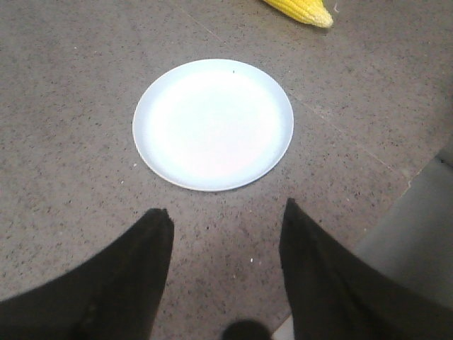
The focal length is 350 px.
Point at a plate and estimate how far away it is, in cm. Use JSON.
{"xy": [213, 122], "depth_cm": 41.5}
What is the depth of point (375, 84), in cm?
44.0
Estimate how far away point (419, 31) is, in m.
0.483
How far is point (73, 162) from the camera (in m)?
0.397
